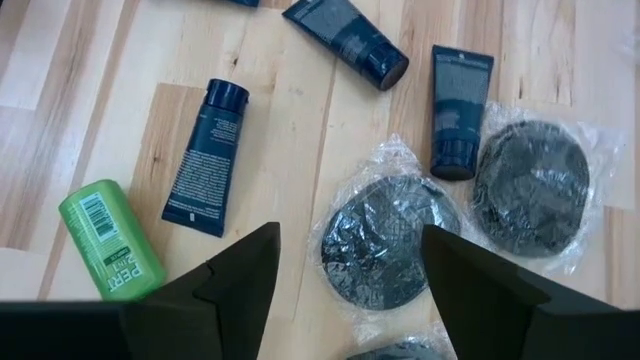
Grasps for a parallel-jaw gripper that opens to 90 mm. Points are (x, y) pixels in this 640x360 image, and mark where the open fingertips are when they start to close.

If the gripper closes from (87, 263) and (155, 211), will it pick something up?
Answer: Yes

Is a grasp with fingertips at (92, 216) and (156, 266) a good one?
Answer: No

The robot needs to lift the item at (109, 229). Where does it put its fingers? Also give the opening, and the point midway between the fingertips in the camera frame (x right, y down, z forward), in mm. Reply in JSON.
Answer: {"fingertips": [[73, 257], [160, 202]], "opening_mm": 69, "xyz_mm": [-139, 33, 222]}

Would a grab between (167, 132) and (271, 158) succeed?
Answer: Yes

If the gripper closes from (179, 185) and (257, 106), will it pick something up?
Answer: No

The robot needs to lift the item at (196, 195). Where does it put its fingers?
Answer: [[175, 149], [252, 170]]

